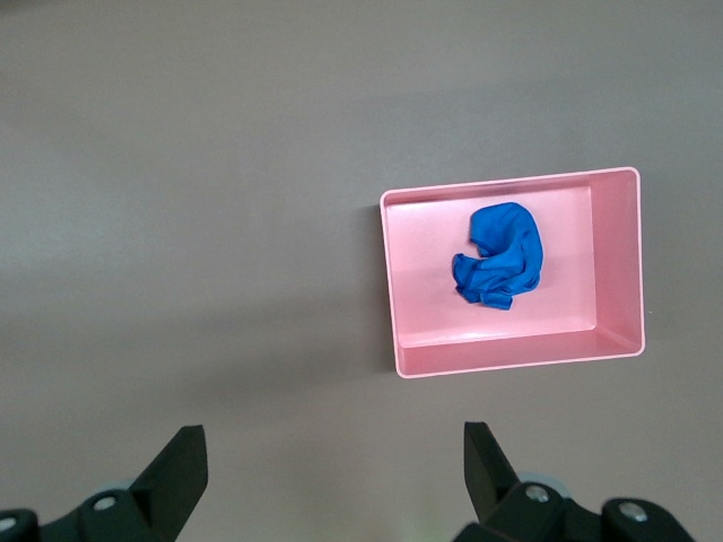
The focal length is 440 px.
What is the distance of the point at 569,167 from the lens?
0.624 meters

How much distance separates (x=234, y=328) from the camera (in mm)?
660

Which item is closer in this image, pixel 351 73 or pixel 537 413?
pixel 351 73

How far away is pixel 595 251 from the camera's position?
63.1 cm

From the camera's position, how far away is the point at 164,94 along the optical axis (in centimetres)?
62.2

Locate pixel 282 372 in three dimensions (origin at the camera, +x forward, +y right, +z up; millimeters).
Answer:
(666, -124, -151)

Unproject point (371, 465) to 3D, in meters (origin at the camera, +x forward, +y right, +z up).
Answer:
(0.682, 0.011, -0.302)

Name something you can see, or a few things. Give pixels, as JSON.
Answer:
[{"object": "pink bin", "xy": [395, 283]}]

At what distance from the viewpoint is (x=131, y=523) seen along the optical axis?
0.095 metres

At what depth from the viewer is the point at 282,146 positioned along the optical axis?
627 mm

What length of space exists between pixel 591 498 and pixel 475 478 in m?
0.699

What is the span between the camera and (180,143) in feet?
2.065

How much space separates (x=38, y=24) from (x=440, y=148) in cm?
59.4

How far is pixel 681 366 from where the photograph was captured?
65.5 centimetres

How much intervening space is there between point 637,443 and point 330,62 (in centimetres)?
73.4

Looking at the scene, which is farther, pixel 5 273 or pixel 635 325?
pixel 5 273

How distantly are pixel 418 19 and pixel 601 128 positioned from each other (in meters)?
0.300

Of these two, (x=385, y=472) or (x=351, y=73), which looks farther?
(x=385, y=472)
